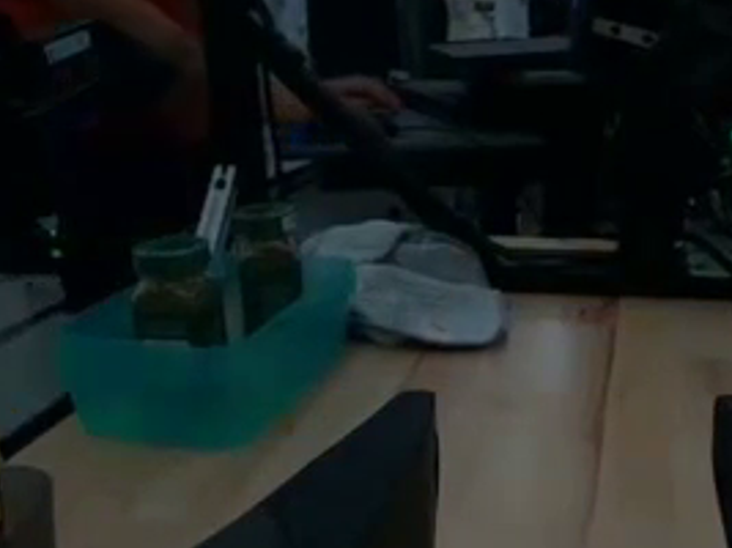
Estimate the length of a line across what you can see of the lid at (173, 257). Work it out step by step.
Real size ≈ 4.3 cm
Edges: (132, 257), (209, 257)
Apparent size = 209 - 132 = 77 px
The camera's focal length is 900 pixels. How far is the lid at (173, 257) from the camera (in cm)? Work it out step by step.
Distance from the camera = focal length × real size / apparent size = 900 × 4.3 / 77 = 50.3 cm
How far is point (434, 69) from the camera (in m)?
1.417
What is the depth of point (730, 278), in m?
0.750
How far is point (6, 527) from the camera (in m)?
0.318
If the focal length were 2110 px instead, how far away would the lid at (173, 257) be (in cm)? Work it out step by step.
Distance from the camera = focal length × real size / apparent size = 2110 × 4.3 / 77 = 117.8 cm
